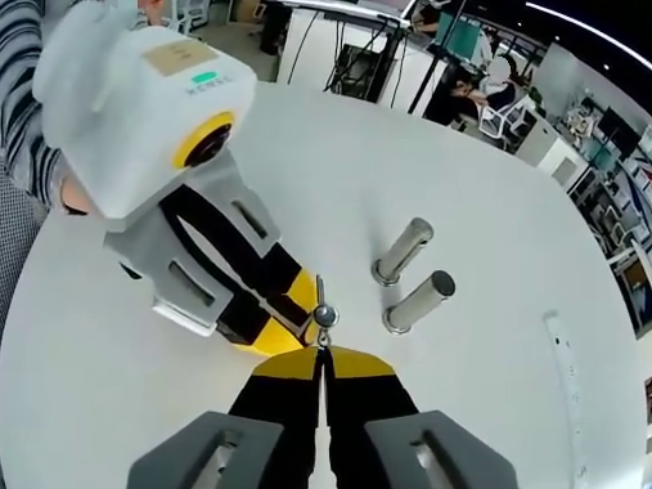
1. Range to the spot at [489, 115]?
approx. 1846mm
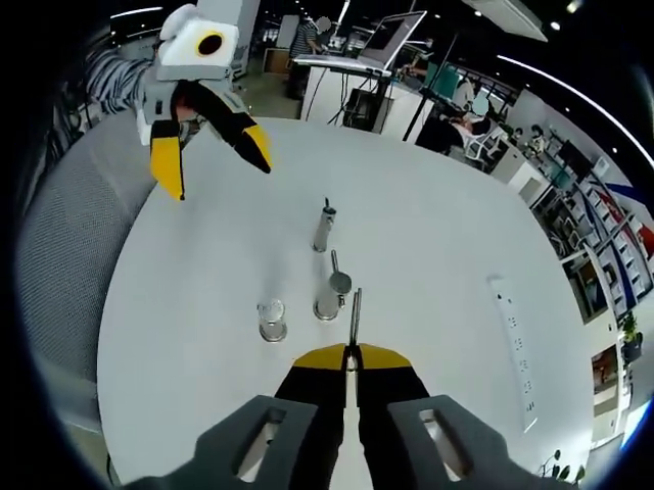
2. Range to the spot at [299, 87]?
approx. 2556mm
